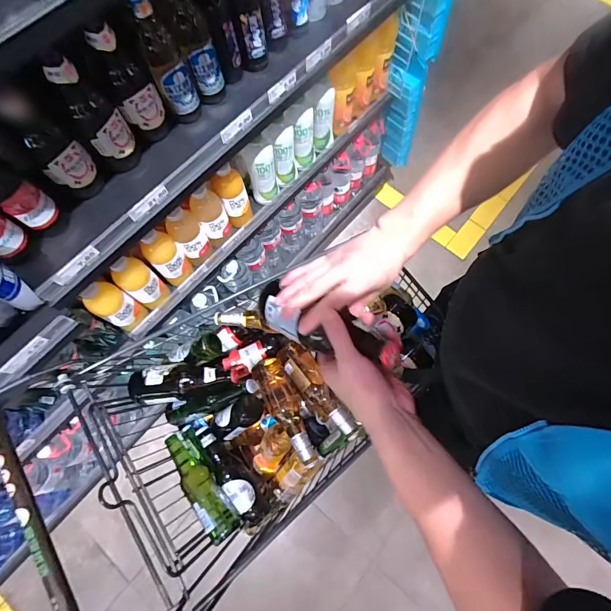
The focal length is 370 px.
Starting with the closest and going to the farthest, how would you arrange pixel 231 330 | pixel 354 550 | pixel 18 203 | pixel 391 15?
pixel 18 203 < pixel 231 330 < pixel 391 15 < pixel 354 550

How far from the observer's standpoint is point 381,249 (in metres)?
0.45

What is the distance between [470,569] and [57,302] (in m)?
0.76

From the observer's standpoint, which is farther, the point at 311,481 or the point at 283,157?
the point at 283,157

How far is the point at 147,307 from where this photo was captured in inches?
40.00

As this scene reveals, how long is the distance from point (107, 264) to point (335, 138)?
0.80 meters

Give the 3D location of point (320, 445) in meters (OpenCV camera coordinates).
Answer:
(0.030, 0.286, 0.765)

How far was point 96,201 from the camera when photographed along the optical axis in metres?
0.77

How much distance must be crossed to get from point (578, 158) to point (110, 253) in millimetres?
759

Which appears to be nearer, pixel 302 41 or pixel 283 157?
pixel 302 41

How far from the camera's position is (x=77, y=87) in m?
0.62

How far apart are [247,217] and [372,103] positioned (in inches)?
22.88

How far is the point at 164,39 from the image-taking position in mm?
684

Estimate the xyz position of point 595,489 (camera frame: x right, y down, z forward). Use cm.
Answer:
(17.8, 11.3, 22.6)

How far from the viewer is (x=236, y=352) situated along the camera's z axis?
2.620ft

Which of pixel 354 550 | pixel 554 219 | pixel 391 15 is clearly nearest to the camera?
pixel 554 219

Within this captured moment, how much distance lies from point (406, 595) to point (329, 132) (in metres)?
1.54

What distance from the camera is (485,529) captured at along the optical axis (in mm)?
328

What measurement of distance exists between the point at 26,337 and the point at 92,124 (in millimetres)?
437

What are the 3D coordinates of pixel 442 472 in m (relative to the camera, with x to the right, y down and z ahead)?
(0.132, 0.159, 0.356)

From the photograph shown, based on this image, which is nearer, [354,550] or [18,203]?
[18,203]

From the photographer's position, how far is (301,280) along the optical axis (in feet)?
1.53

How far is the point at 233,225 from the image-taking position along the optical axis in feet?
3.61
